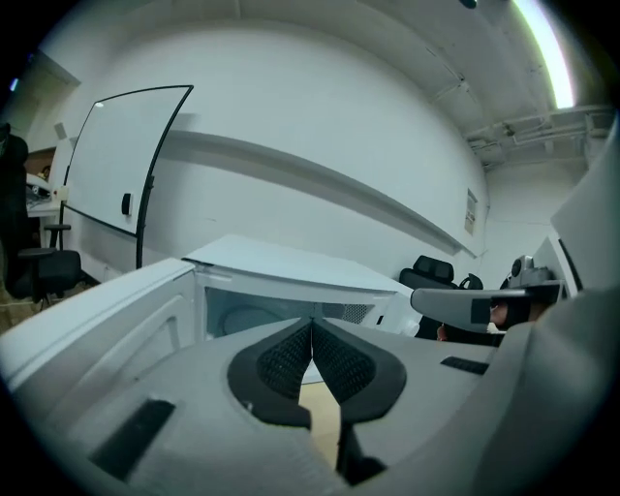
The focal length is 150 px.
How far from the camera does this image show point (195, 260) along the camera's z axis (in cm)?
14.5

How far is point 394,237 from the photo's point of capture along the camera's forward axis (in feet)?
3.851

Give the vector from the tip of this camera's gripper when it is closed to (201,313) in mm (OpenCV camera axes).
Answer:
(-149, 35, 47)

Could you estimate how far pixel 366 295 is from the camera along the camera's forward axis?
0.239 meters

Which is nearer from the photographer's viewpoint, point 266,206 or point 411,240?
point 266,206

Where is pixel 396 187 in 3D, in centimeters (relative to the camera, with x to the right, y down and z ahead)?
(64.6, -43.9, 95.2)

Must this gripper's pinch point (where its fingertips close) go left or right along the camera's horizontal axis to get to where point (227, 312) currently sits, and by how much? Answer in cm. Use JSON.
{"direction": "left", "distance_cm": 23.6}

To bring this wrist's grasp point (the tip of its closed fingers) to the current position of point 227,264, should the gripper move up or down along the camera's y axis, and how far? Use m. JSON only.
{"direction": "up", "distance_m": 0.031}

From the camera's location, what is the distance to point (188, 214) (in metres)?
0.806

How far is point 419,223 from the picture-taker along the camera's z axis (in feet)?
3.976

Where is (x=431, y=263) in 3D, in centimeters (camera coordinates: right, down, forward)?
(101.9, 14.8, 101.5)

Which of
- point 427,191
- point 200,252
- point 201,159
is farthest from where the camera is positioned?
point 427,191

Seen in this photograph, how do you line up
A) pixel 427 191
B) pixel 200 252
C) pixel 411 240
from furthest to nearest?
pixel 411 240
pixel 427 191
pixel 200 252

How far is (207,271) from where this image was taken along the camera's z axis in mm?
154

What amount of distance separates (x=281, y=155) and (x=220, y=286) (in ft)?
2.875

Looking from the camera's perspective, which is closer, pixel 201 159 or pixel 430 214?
pixel 201 159

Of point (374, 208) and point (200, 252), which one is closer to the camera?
point (200, 252)

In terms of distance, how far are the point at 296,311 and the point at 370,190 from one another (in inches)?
36.04

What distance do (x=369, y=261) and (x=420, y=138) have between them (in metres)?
1.236

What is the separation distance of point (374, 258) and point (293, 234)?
695mm

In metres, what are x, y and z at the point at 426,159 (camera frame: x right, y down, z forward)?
(1.053, -0.787, 0.994)

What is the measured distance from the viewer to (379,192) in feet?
3.065

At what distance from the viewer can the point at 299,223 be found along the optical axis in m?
0.985

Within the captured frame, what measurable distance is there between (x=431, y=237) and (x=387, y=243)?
658mm

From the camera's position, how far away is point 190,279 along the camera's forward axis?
0.416ft

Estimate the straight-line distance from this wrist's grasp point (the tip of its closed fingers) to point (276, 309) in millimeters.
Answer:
396

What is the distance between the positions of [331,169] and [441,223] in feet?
3.981
